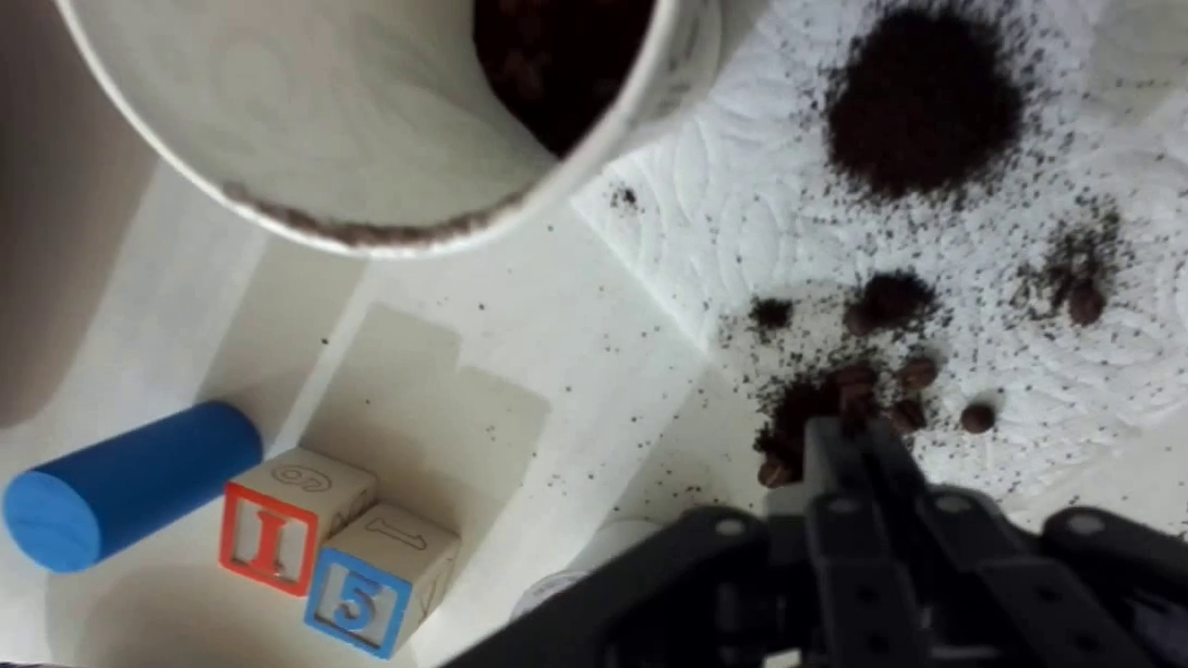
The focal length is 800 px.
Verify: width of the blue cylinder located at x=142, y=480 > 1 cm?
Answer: yes
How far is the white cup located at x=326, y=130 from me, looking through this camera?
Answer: 13 cm
